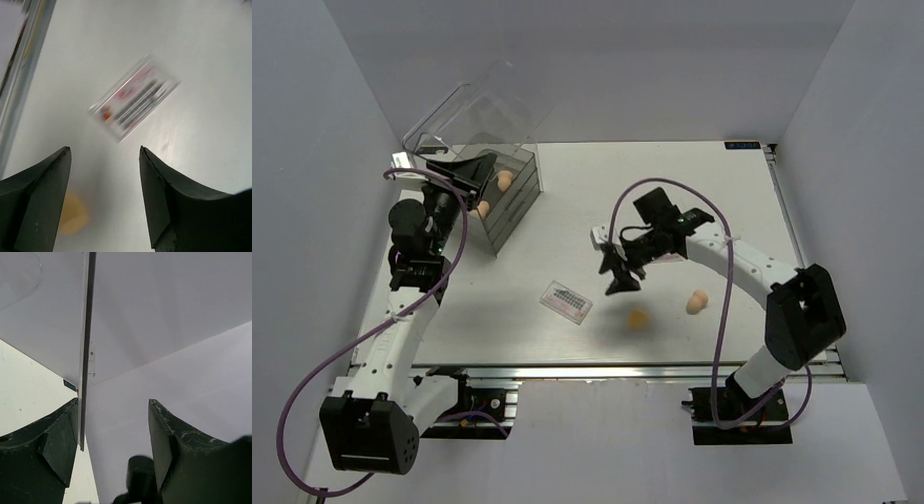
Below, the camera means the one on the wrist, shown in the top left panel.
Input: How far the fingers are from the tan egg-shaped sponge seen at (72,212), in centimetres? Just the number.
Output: 14.0
